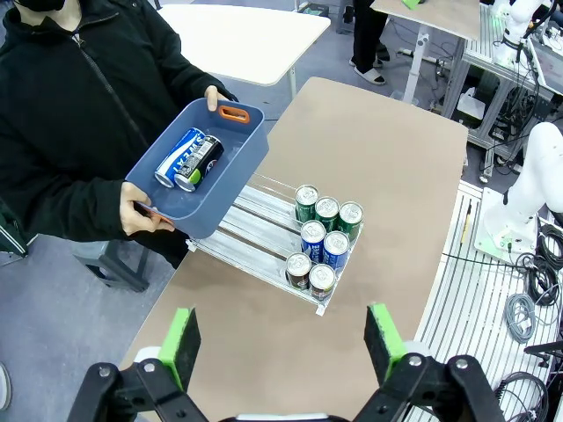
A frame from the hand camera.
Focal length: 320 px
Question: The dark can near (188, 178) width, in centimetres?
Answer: Something like 4.8 cm.

